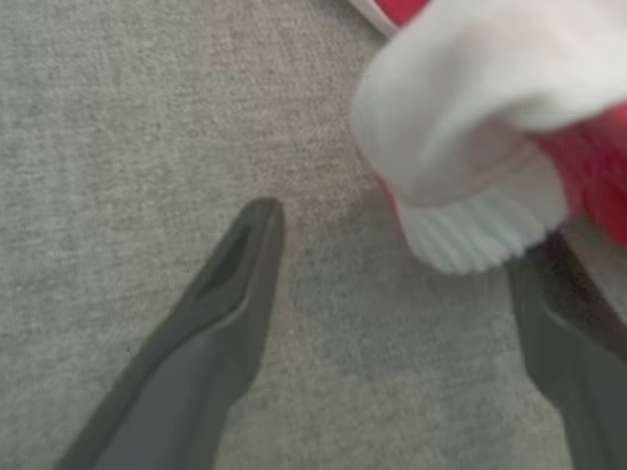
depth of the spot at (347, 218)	4.5 inches
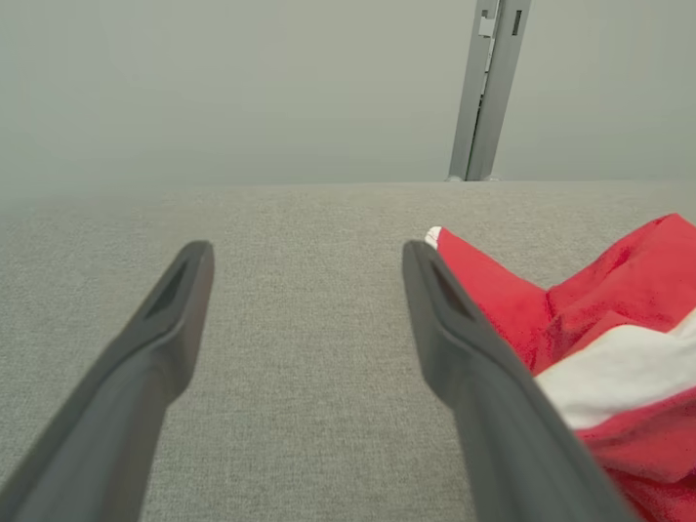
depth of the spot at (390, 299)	12.8 inches
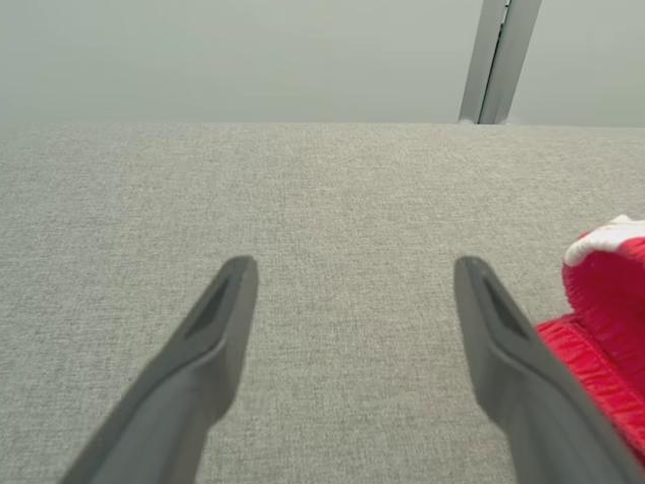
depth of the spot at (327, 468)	6.3 inches
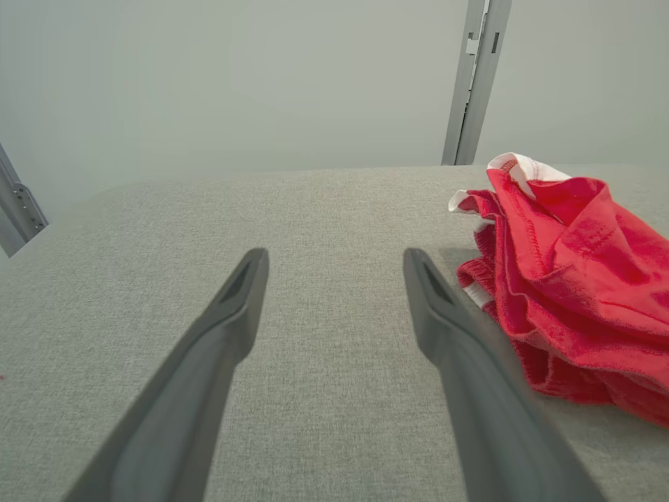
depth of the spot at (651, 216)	13.2 inches
